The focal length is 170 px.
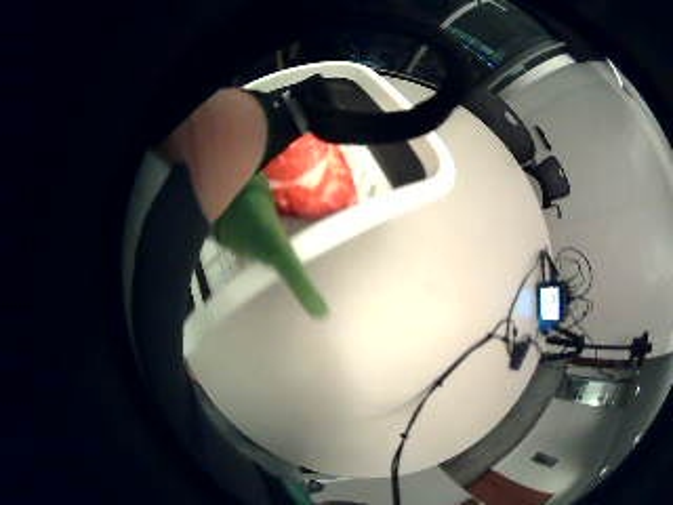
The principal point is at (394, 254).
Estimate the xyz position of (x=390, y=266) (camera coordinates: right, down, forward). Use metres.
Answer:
(-0.006, 0.016, 0.246)

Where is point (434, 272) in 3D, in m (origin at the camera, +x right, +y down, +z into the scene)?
(0.064, 0.029, 0.274)

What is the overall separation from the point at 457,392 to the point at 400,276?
0.276 metres

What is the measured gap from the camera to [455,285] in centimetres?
28.7

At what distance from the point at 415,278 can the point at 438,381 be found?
0.656 ft

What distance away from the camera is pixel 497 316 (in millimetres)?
324

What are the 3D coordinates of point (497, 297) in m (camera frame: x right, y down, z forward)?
(0.227, 0.095, 0.331)

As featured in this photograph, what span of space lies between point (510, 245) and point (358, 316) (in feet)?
1.309

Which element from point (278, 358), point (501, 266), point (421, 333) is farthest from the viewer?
point (501, 266)

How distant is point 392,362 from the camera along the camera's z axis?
0.219 meters

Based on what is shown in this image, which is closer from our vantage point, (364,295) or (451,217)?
(364,295)

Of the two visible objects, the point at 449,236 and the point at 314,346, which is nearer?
the point at 314,346

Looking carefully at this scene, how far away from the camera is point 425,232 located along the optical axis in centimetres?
28.2

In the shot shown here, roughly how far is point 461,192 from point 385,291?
26.3cm

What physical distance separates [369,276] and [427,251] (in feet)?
0.345

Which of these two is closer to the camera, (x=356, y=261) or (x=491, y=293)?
(x=356, y=261)

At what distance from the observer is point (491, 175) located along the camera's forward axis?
1.349 feet

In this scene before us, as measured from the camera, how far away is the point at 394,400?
207 mm

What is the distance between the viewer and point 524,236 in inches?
16.90

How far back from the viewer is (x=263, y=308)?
0.537ft

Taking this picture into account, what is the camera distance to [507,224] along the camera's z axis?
395mm

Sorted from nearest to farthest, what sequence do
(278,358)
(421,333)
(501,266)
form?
(278,358) < (421,333) < (501,266)

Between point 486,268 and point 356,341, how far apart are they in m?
0.287
